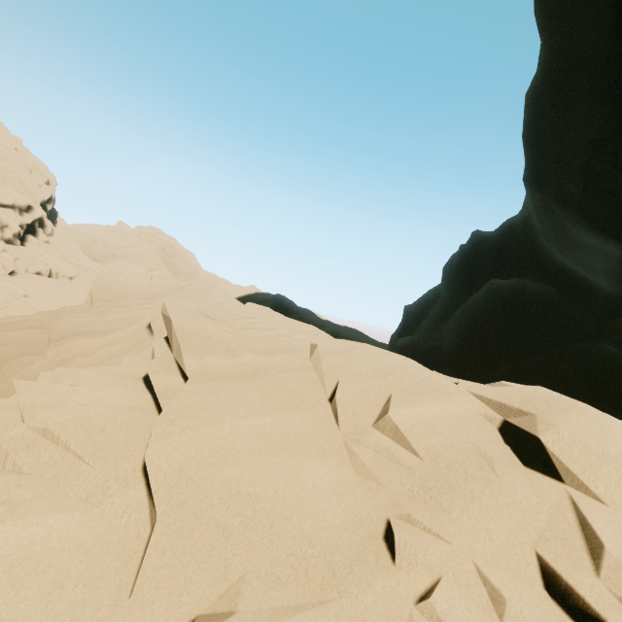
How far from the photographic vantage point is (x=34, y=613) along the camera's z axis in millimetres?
2000

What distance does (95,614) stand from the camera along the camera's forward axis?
2.12 metres

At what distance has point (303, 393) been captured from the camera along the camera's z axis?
388cm

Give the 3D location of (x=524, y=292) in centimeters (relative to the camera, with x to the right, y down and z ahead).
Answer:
(775, -69, 1130)

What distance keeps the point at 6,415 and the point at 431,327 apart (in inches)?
689

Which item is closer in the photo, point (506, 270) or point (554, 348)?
point (554, 348)

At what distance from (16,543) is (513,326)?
13595mm

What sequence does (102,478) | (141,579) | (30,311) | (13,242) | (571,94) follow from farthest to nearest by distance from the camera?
(13,242), (30,311), (571,94), (102,478), (141,579)

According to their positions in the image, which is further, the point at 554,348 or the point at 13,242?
the point at 13,242

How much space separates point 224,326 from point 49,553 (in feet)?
10.1

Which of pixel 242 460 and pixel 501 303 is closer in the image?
pixel 242 460

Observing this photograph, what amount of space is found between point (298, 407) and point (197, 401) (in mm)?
1133

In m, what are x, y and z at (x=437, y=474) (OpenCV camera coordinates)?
(1.16, 1.49, 2.84)

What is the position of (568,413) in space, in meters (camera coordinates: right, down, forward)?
(2.71, 1.08, 3.28)

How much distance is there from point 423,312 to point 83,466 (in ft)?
71.1

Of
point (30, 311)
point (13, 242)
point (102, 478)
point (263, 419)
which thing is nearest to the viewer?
point (102, 478)

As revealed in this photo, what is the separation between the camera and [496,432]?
355cm

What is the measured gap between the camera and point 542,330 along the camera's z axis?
11.1 meters

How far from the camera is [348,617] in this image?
211cm

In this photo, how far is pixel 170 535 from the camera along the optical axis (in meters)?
2.41

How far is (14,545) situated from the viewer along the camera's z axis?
2.19 meters

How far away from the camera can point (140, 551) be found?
2494 millimetres

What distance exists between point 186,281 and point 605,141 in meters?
63.0
